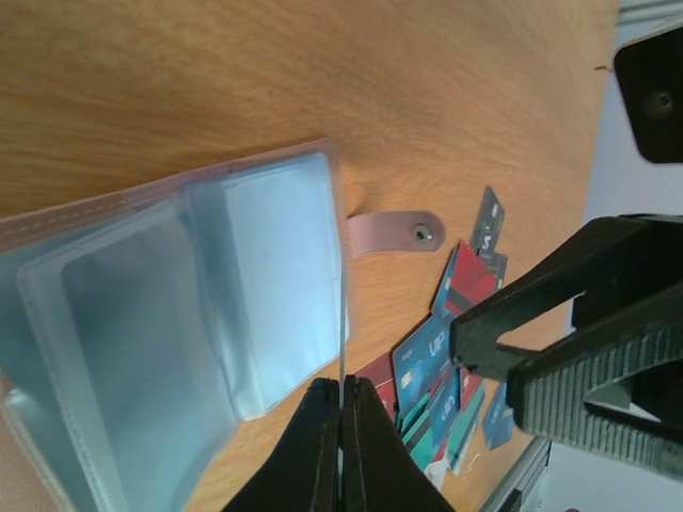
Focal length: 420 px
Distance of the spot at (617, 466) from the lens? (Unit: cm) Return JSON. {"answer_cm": 70.8}
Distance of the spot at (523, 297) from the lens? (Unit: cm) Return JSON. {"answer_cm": 12.7}
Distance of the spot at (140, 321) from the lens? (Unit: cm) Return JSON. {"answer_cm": 11.3}
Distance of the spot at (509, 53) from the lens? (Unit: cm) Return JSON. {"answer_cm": 33.8}
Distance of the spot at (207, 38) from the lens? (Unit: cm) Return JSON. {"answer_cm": 13.8}
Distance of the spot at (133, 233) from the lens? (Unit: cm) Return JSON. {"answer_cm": 11.2}
